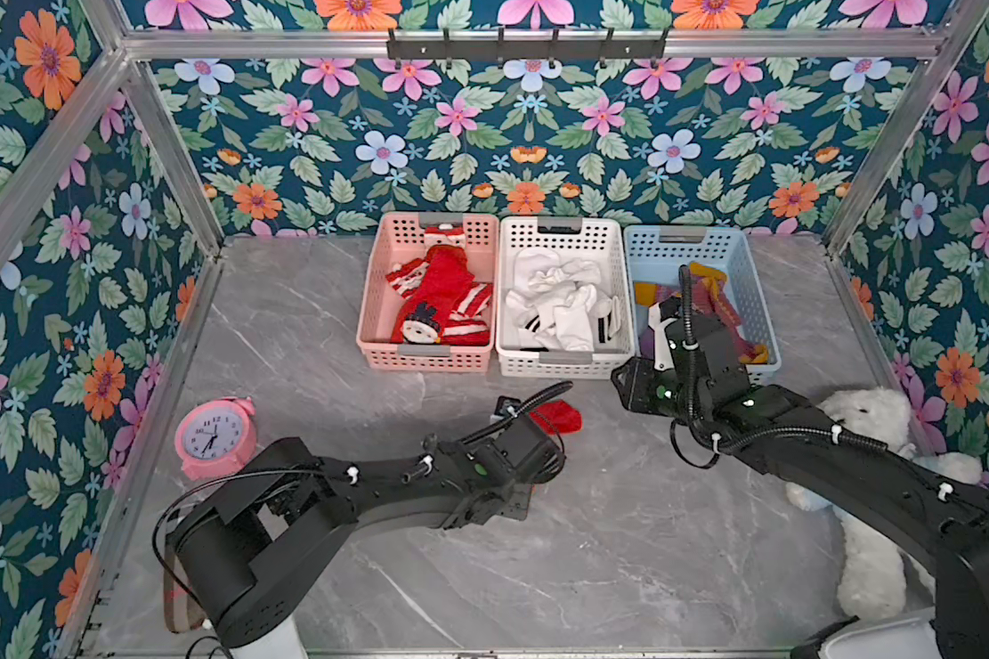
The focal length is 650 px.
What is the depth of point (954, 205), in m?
0.962
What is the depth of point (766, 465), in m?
0.614
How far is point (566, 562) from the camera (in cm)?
86.4
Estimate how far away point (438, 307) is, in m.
1.065
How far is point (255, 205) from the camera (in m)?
1.210
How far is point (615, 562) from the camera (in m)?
0.861
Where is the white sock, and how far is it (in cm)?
(558, 302), 105.1 cm
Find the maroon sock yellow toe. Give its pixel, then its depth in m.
(708, 283), 1.072 m
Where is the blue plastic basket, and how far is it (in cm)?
(727, 286), 115.1 cm
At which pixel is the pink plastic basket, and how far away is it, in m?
(428, 305), 1.060 m
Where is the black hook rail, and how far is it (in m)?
(612, 46), 0.919 m
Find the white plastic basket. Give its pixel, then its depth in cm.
(563, 287), 108.9 cm
